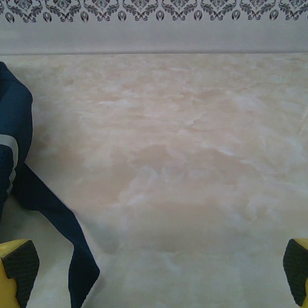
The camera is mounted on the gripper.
What direction, left or right, puts the gripper in line with the loose strap located at <69, 226>?

left

What's the along-axis gap between the gripper tips and the loose strap located at <69, 226> in centimeters? No need to be exact. Leave out the unit.

8

